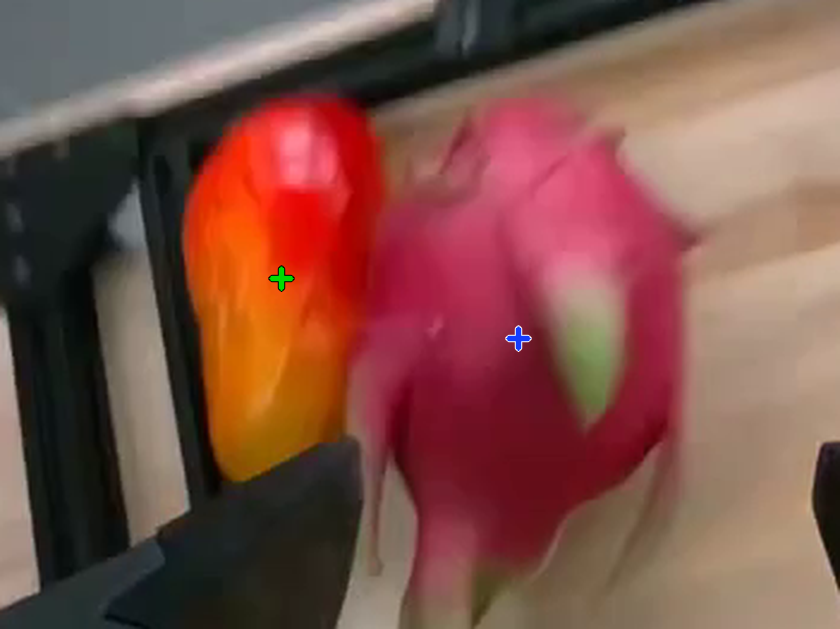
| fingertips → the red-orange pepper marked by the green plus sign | 165 millimeters. |
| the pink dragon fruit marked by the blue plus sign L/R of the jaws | Left. |
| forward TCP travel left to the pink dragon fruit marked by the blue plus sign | 75 millimeters. |
